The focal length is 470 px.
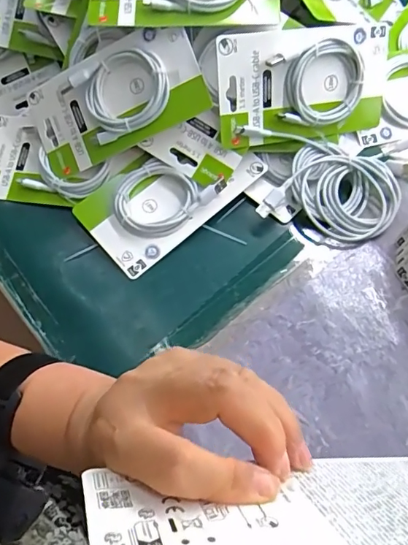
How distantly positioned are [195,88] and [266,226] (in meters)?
0.15

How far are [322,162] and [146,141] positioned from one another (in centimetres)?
17.8

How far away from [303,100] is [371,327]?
222 mm

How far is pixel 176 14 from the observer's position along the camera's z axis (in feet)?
1.42

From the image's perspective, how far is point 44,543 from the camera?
1.021 ft

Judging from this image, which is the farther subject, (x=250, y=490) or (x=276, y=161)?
(x=276, y=161)

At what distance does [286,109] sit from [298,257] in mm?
145

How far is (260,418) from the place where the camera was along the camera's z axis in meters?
0.19

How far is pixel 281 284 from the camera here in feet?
1.45

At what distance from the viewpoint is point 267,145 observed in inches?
18.78

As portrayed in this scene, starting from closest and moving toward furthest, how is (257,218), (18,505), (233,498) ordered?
(233,498) < (18,505) < (257,218)

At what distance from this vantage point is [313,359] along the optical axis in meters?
0.41

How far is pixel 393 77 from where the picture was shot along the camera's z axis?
52.4cm

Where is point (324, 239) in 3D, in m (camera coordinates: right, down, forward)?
(0.118, -0.033, 0.466)

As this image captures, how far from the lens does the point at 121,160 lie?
0.48 metres

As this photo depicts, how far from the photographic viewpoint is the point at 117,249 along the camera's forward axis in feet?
1.50

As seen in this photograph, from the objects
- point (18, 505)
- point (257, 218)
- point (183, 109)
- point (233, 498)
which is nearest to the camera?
point (233, 498)

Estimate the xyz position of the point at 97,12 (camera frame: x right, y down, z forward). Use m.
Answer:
(-0.102, -0.248, 0.446)

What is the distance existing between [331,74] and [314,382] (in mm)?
292

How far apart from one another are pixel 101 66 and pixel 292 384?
34.8 centimetres

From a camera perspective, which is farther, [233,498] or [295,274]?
[295,274]

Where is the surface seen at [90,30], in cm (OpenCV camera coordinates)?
(-11.2, -23.8, 46.0)
